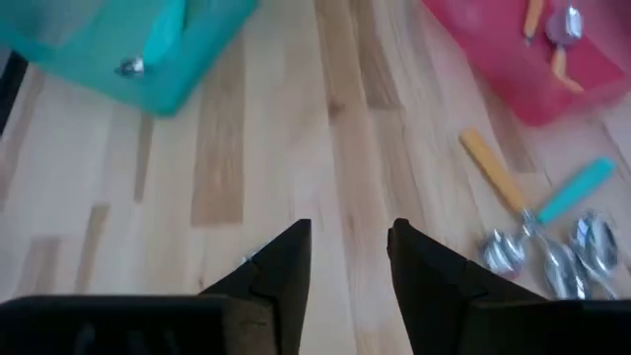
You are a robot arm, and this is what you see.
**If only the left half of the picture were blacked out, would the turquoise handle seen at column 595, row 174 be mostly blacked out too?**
no

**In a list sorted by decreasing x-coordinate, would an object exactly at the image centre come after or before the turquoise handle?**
after

